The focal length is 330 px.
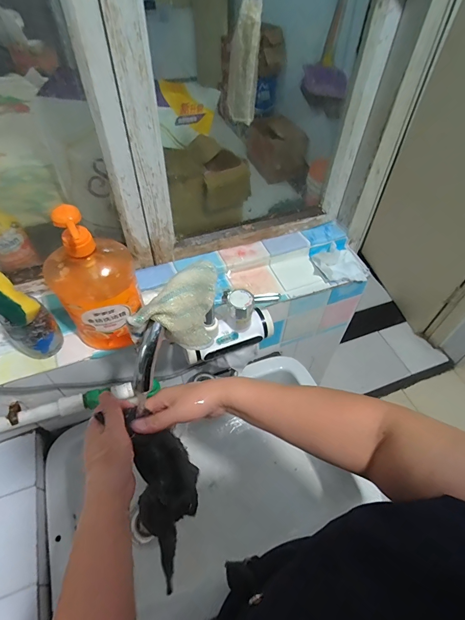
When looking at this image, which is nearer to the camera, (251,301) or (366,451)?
(366,451)

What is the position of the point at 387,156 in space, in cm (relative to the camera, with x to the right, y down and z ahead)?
(29.0, -28.7, 62.4)

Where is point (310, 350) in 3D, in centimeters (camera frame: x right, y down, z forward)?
(36.3, 18.9, 155.5)

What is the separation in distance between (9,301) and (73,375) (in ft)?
0.61

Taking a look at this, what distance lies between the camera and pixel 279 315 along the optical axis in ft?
2.40

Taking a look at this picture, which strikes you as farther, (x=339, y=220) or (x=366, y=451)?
(x=339, y=220)

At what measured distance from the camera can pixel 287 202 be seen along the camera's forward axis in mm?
818

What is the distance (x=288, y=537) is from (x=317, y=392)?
53.3 centimetres

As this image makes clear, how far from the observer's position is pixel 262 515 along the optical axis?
2.536ft

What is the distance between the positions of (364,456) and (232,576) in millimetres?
202

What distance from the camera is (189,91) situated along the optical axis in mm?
717

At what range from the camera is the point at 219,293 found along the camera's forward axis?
66.6 cm

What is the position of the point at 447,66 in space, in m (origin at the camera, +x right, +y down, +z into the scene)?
(0.308, -0.349, 0.479)

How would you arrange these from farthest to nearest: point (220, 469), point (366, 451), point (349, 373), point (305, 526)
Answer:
point (349, 373), point (220, 469), point (305, 526), point (366, 451)

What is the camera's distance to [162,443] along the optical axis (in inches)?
17.02

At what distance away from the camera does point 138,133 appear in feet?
1.59

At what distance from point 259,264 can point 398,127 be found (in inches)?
13.59

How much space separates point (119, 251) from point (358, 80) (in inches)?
19.25

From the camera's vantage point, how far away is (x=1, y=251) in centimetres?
60.4

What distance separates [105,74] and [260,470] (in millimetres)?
830

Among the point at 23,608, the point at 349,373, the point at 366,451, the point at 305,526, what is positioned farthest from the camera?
the point at 349,373

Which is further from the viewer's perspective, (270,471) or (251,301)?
(270,471)

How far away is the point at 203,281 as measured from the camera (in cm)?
42.6
